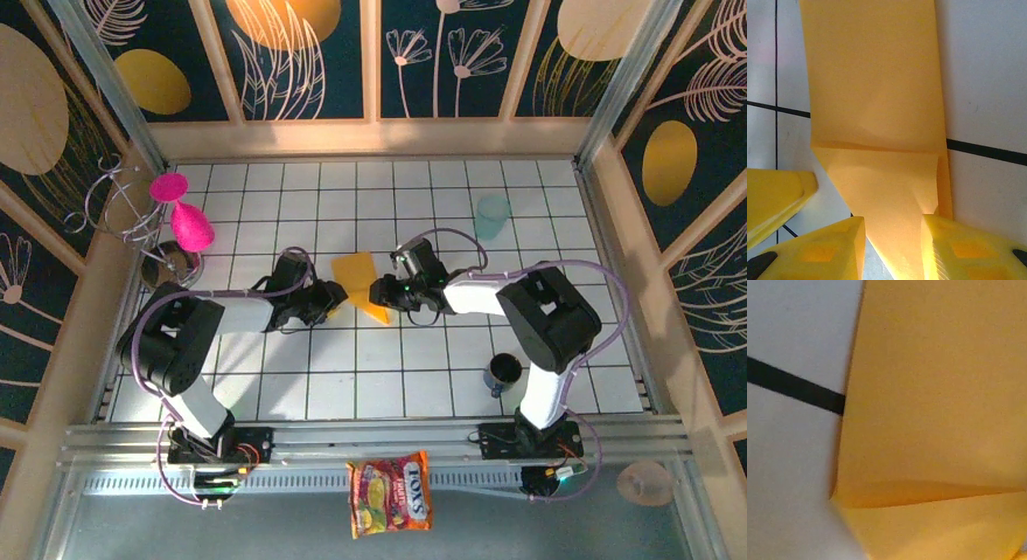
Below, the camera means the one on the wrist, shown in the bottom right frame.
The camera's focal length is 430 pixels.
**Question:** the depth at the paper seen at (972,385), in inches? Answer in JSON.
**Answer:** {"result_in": 4.8}

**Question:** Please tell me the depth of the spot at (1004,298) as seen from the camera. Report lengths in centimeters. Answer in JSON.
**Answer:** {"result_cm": 12.2}

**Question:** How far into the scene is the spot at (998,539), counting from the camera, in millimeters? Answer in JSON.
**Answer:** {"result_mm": 149}

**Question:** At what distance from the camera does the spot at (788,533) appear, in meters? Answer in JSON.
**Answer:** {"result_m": 0.084}

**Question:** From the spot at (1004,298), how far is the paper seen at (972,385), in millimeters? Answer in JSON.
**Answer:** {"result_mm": 25}

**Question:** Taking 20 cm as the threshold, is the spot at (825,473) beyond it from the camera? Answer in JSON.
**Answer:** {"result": false}

